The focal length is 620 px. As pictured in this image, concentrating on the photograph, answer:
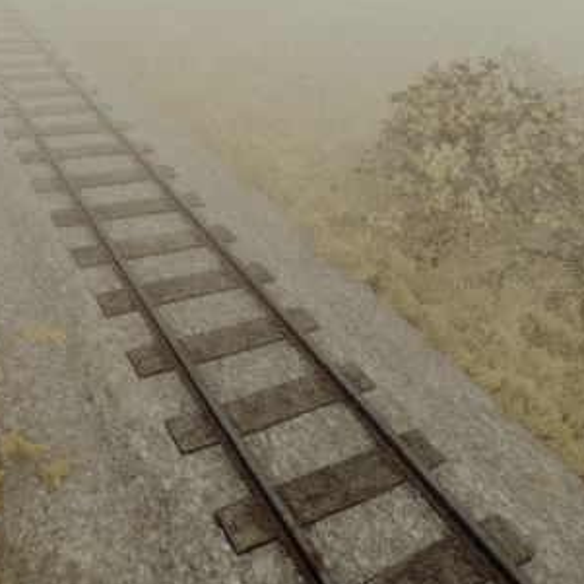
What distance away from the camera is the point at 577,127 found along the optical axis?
9.94 metres

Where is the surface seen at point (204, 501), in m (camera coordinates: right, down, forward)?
(-0.84, 1.82, 6.03)

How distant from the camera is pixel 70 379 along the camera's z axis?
6.85m

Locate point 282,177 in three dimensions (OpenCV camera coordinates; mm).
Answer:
(-216, -2203, 11713)

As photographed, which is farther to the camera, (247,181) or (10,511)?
(247,181)

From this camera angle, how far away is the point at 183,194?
10.2 meters

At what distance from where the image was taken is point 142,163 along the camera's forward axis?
10630mm

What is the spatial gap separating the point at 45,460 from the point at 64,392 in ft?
2.74

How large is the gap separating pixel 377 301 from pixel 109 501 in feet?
16.2

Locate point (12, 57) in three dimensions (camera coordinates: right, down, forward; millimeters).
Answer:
(-6959, -5793, 13853)

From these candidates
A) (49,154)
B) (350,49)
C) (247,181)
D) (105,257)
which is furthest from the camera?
(350,49)

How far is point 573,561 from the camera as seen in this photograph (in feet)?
22.1

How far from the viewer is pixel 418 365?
8510 mm

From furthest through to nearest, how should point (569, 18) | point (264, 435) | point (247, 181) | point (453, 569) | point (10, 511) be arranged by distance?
1. point (569, 18)
2. point (247, 181)
3. point (264, 435)
4. point (453, 569)
5. point (10, 511)

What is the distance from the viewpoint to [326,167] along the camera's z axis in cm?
1266

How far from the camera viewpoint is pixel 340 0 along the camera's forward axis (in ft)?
94.1

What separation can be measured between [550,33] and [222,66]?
68.0 feet

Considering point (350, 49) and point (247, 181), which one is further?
point (350, 49)

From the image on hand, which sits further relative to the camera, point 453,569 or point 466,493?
point 466,493

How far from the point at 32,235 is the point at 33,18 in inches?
474

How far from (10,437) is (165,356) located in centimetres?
189

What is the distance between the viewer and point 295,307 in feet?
27.9

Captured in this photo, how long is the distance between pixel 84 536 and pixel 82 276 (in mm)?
3404
